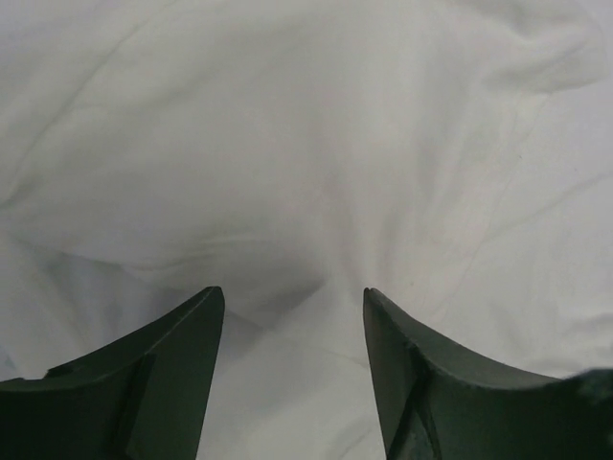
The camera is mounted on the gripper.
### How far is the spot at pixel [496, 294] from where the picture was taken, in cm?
21.3 cm from the camera.

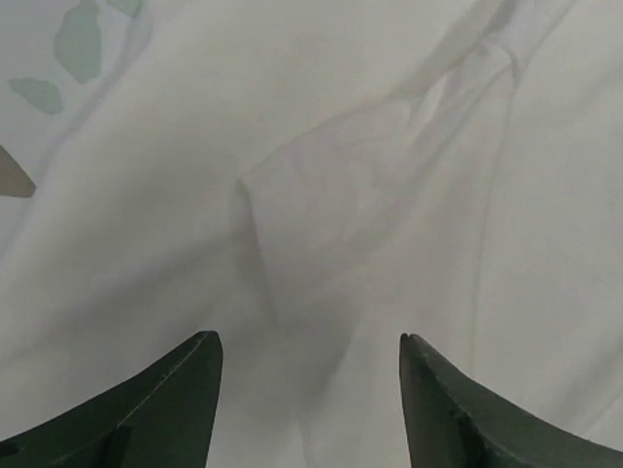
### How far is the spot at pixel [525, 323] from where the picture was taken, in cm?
19.3 cm from the camera.

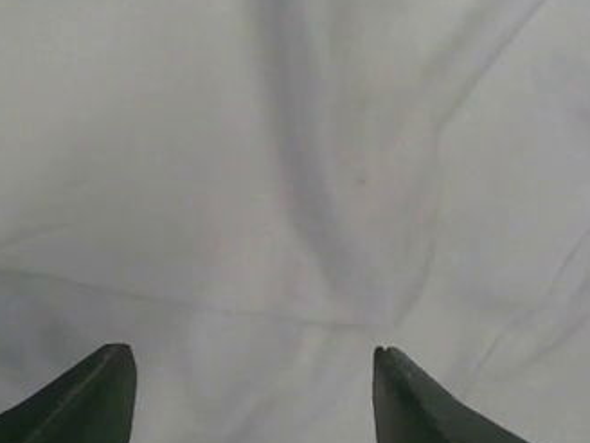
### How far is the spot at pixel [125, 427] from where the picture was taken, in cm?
13.7 cm from the camera.

